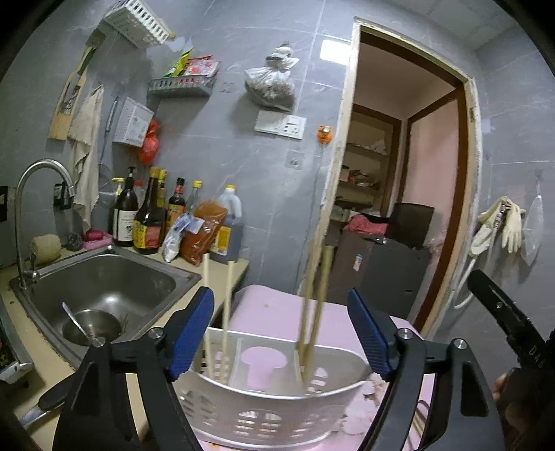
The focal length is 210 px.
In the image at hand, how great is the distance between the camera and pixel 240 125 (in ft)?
2.266

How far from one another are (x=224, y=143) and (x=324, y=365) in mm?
736

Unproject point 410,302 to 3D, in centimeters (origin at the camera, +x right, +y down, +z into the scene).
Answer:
(87.0, 45.0, 116.3)

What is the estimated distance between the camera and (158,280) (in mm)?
505

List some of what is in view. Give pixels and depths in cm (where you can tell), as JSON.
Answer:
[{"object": "white basket", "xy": [271, 406], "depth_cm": 11.7}, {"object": "chopsticks", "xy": [319, 306]}]

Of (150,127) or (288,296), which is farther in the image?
(150,127)

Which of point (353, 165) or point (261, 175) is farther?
point (353, 165)

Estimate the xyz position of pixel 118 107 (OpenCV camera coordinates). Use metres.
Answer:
(-0.543, -0.430, 0.467)

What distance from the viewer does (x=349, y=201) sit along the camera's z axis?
195.5 centimetres

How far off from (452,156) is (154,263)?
5.477ft

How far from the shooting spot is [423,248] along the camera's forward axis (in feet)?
3.792

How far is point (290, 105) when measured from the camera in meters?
0.652

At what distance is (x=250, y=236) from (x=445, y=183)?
1.294 meters

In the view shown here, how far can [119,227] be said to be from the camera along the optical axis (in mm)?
544

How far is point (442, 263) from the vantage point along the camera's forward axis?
0.830 metres

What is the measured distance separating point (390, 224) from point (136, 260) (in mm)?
1684

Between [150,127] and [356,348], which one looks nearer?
[356,348]

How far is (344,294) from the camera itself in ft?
4.255
